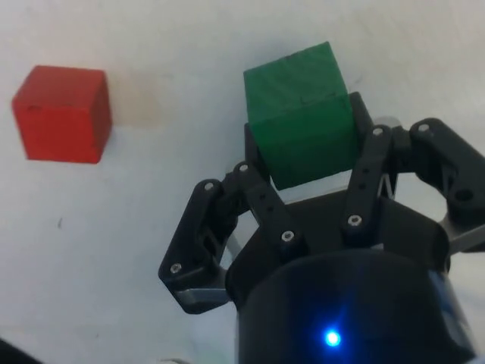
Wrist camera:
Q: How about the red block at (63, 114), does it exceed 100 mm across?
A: No
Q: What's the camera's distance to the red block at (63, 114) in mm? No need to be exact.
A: 297 mm from the camera.
